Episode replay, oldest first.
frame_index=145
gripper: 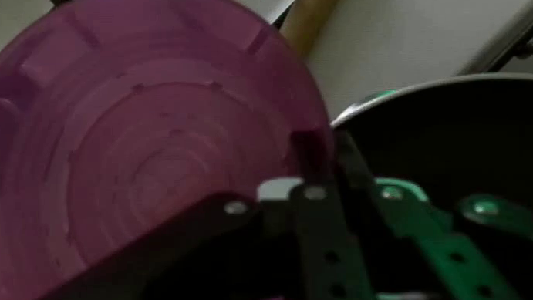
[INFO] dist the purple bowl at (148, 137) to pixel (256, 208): 76 mm
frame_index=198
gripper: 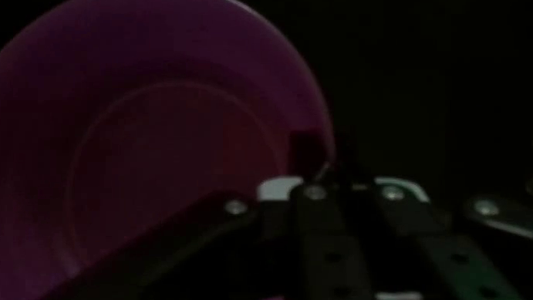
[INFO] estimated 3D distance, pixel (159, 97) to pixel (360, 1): 115 mm
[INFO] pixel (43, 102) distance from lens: 181 mm
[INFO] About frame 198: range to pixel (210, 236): 111 mm
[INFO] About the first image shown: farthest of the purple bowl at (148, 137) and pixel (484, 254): the purple bowl at (148, 137)
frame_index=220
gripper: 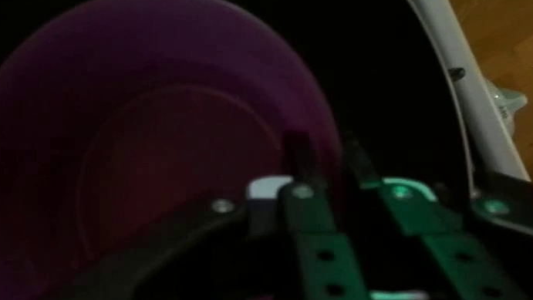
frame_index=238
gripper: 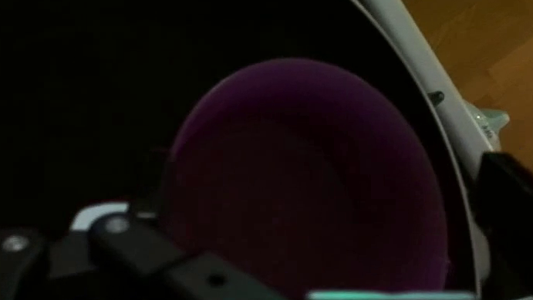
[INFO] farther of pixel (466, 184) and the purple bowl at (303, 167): pixel (466, 184)
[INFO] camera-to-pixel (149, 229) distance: 115 mm
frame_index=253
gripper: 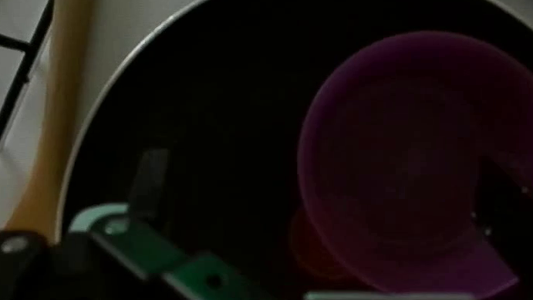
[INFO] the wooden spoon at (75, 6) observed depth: 320 mm
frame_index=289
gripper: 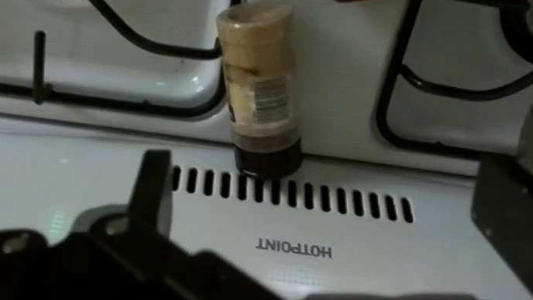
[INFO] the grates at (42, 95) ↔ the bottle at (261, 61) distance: 149 mm
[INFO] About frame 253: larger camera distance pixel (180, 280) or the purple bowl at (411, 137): the purple bowl at (411, 137)
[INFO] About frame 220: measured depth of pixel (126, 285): 96 mm
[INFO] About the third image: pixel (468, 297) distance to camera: 92 mm
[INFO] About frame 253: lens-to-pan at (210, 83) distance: 277 mm
